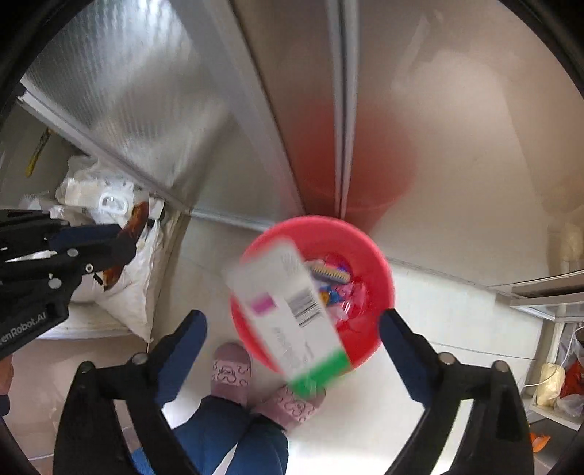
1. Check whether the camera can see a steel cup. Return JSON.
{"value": false}
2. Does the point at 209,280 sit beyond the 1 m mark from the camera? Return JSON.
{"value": false}
